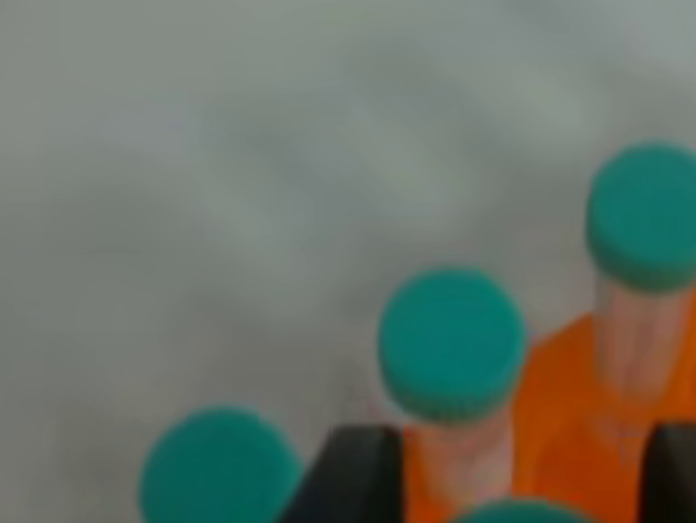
which one closer to camera, point x=248, y=488 or point x=417, y=140?
=> Checking point x=248, y=488 against point x=417, y=140, the one with less depth is point x=248, y=488.
Is point x=82, y=77 or point x=688, y=375 the nearer one?
=> Of point x=82, y=77 and point x=688, y=375, nearest the camera position is point x=688, y=375.
Estimate how far from the lens point x=84, y=260 is. Use inches. Round it.
=> Along the camera's viewing axis, point x=84, y=260 is 13 inches out.
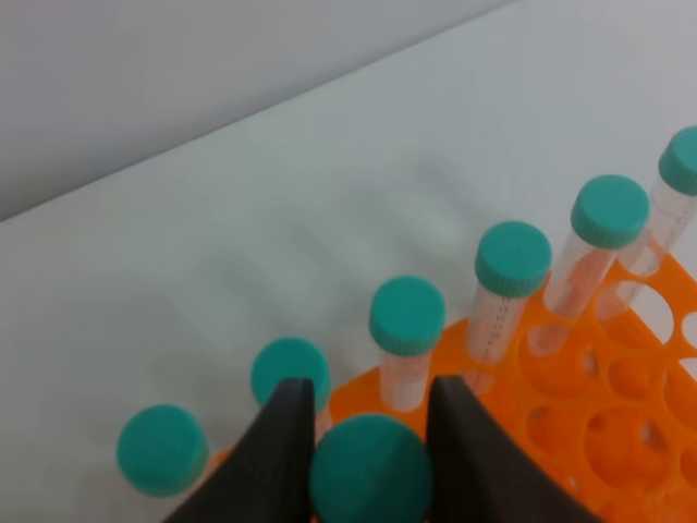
which one closer to camera, point x=122, y=81 or the test tube at x=370, y=474?
=> Checking point x=122, y=81 against the test tube at x=370, y=474, the one with less depth is the test tube at x=370, y=474.
Is point x=280, y=502 or point x=35, y=272 the nearer one?
=> Of point x=280, y=502 and point x=35, y=272, nearest the camera position is point x=280, y=502.
Estimate how far from the lens point x=394, y=232 is. Use inches. Round it.
=> Along the camera's viewing axis, point x=394, y=232 is 13 inches out.
